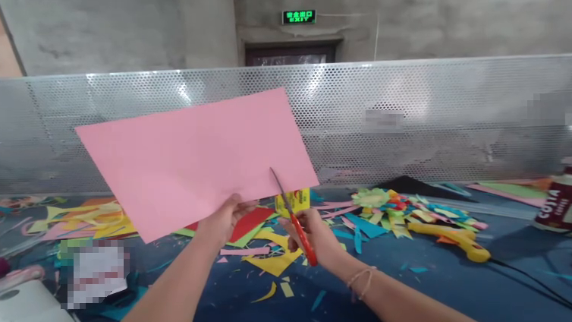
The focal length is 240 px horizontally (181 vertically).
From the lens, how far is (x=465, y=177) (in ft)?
3.09

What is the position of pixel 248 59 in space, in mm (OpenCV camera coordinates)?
(-400, -1385, 2517)

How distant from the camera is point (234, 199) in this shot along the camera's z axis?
37.2cm

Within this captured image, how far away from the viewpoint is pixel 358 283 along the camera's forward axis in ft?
0.96

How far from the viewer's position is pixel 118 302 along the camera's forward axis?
279 millimetres

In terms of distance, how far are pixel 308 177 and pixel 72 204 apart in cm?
81.1

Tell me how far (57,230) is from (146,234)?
1.390 feet

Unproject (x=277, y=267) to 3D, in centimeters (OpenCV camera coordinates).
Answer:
(-1.6, 23.5, 38.2)

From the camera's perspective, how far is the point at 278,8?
2.33 meters

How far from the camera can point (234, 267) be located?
373 millimetres

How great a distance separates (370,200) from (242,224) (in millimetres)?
327

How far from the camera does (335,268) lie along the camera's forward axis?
0.31 m

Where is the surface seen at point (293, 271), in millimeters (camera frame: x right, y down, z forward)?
(11, 236, 374)

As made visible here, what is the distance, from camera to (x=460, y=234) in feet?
1.65

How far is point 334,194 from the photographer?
2.514ft
